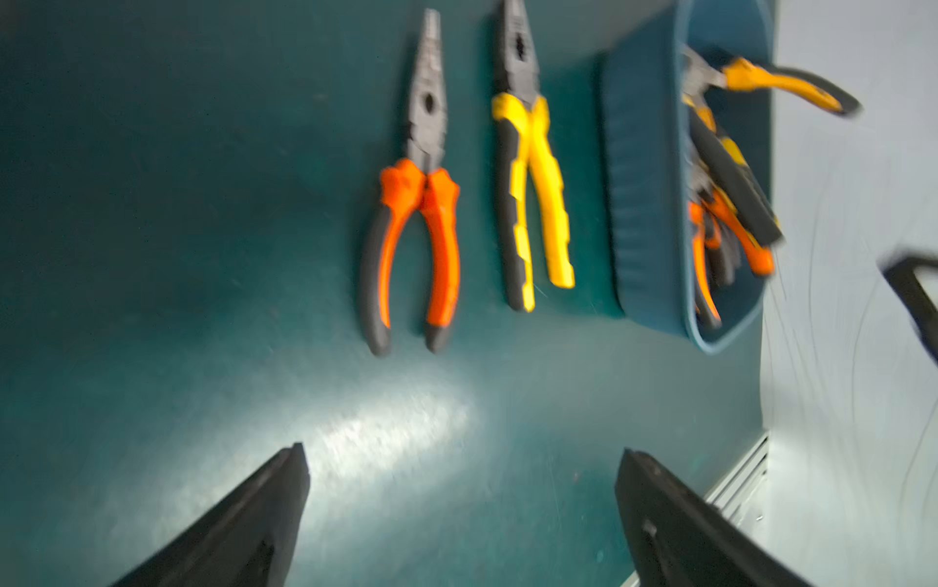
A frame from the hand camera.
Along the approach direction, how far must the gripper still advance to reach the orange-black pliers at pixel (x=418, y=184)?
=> 10.4 cm ahead.
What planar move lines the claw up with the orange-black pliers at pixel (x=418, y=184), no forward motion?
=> 2.2 cm to the left and 5.5 cm up.
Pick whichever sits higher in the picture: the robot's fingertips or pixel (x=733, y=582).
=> The robot's fingertips are higher in the picture.
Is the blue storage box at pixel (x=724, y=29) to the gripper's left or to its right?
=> Going by the photo, right.
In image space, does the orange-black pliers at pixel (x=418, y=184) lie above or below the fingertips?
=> In the photo, the orange-black pliers at pixel (x=418, y=184) is above the fingertips.
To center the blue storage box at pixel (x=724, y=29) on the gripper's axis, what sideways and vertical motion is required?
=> You'd move 21.5 cm to the right and 14.1 cm up.
